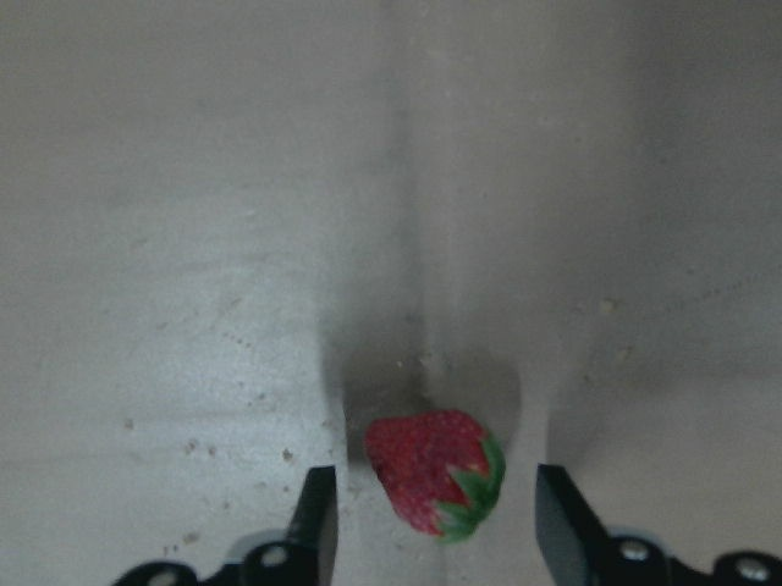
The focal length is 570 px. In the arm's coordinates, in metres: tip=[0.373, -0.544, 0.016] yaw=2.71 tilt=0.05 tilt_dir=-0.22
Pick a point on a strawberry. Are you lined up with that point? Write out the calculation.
Strawberry: at (438, 464)
Where the gripper would land: (435, 498)
Error right in the picture ~ 0.001 m
Error up in the picture ~ 0.016 m
Picture right, in the arm's axes = (cos(yaw), sin(yaw)) = (cos(2.71), sin(2.71)) = (-0.908, 0.418)
Picture up, in the arm's axes = (-sin(yaw), cos(yaw)) = (-0.418, -0.908)
Move = error right * picture right + error up * picture up = 0.001 * (-0.908, 0.418) + 0.016 * (-0.418, -0.908) = (-0.008, -0.014) m
Target = tip + move = (0.373, -0.544) + (-0.008, -0.014) = (0.365, -0.558) m
Length of the move = sqrt((-0.008)**2 + (-0.014)**2) = 0.016 m
Lined up (within 0.02 m)? 0.016 < 0.02, so yes
